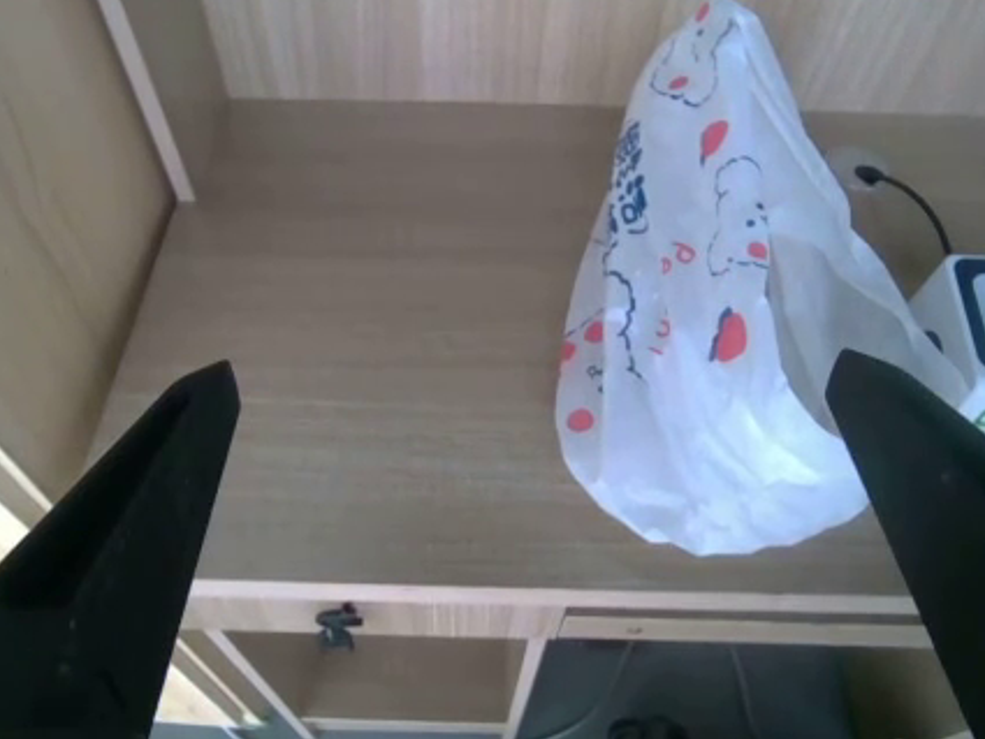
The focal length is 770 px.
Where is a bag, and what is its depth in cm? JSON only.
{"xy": [733, 286], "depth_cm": 40.9}
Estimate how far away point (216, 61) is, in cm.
67.8
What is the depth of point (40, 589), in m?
0.084
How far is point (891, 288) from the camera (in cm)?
51.8
